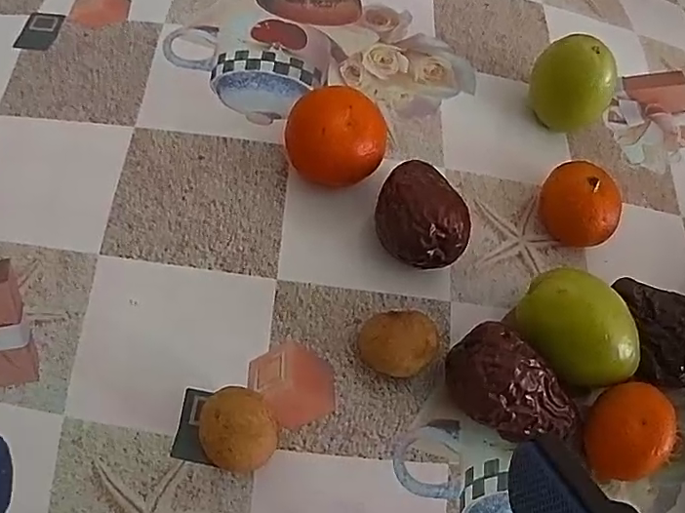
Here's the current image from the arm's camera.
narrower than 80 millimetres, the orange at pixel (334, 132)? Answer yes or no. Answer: yes
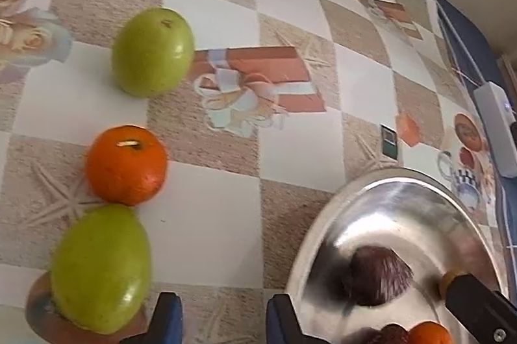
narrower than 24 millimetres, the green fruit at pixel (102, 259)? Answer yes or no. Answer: no
